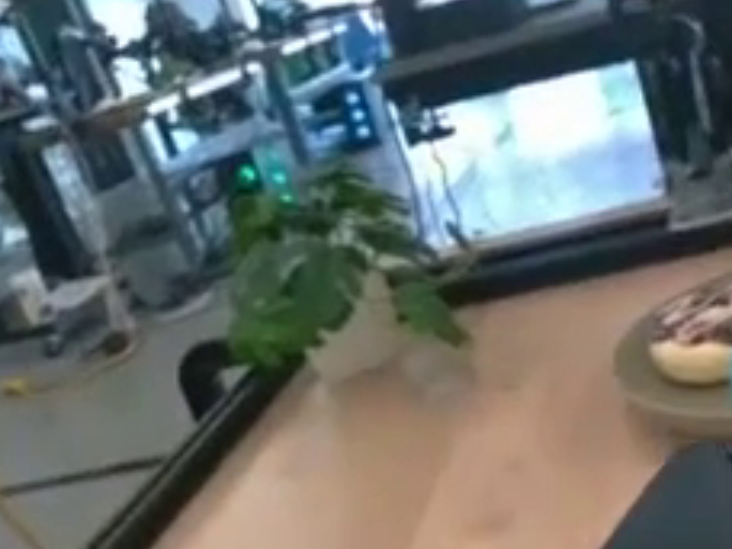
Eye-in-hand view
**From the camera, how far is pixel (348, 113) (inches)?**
161.6 inches.

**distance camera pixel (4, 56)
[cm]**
408.3 centimeters.

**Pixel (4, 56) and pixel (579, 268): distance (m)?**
3.718 meters.

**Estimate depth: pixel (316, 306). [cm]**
64.7 centimeters.

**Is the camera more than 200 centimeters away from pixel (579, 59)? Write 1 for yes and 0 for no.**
0

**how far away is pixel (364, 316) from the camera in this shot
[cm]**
65.9 centimeters.

